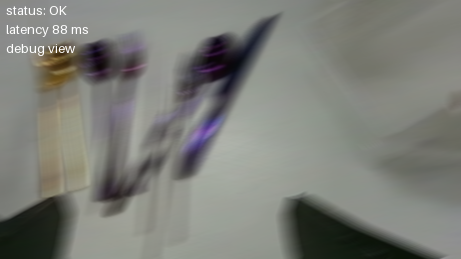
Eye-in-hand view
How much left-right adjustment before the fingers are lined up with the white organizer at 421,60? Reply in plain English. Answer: I need to move sideways to line up with the white organizer at 421,60, and the move is 240 millimetres to the right.
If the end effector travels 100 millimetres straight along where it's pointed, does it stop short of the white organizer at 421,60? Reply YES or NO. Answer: YES
